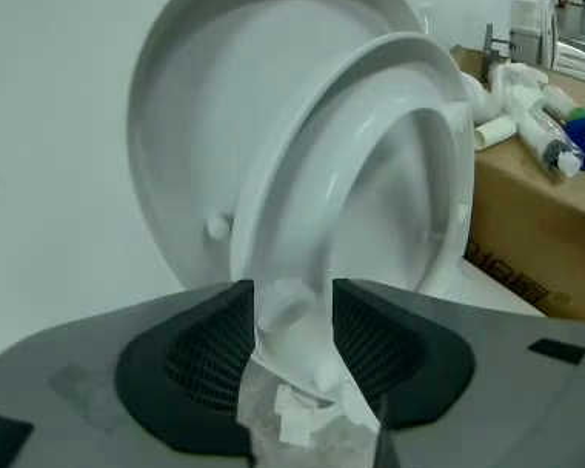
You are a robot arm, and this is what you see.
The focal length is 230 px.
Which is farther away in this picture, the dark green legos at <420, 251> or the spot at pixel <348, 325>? I'd need a view that shows the dark green legos, and this one doesn't.
Where in the image do you see any lid, and how far from the camera (in cm)? <200, 83>, 12.9 cm
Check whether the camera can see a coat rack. No
What distance is the spot at pixel <264, 188> from the camera at? In cm, please. Approximately 11.3 cm
